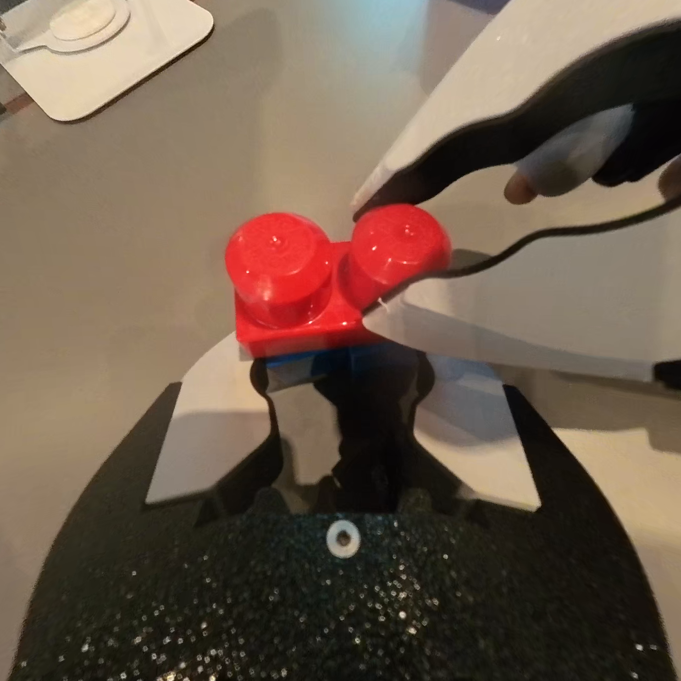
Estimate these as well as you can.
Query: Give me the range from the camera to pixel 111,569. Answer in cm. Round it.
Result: Depth: 5 cm.
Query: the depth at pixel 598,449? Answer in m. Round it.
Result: Depth: 0.13 m.
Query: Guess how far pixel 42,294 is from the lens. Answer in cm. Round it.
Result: I'd estimate 18 cm.
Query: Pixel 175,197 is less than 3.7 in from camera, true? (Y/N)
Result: N.
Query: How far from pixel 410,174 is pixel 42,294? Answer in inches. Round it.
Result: Roughly 9 in.
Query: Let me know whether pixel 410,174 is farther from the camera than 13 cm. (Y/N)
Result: N.
